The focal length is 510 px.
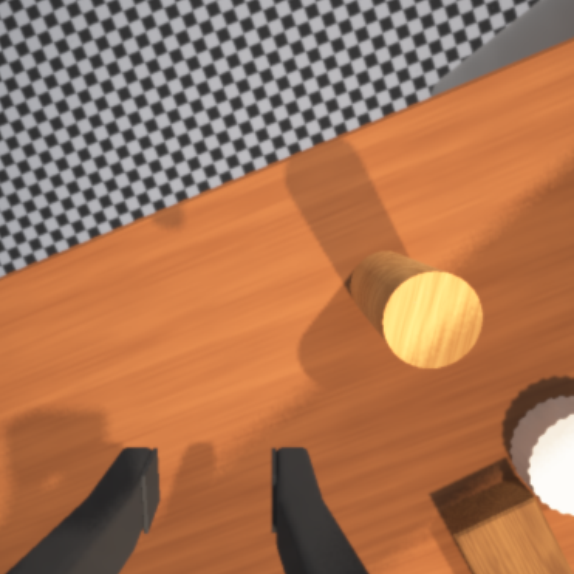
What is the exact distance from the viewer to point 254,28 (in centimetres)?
106.2

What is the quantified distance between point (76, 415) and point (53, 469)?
3.6 centimetres

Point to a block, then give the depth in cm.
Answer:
(511,548), 26.2 cm

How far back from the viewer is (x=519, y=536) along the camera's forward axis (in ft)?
0.856

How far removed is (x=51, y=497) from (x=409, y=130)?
27.4 centimetres

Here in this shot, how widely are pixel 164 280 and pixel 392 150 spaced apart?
13.1 centimetres

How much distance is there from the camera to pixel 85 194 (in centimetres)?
110.6

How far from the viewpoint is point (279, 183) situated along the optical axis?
0.255 m

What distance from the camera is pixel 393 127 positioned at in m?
0.252

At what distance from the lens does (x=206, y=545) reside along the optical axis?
28.5 centimetres

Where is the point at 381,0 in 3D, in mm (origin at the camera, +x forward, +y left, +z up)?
(1058, -189, 575)

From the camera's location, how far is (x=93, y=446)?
27.5 cm

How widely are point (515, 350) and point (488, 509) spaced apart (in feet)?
0.279

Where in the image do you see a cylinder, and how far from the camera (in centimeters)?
[416,308], 18.0 centimeters

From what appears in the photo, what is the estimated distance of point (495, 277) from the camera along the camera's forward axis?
26.4cm

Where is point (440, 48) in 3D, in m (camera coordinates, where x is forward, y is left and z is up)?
(1.074, -0.313, 0.487)
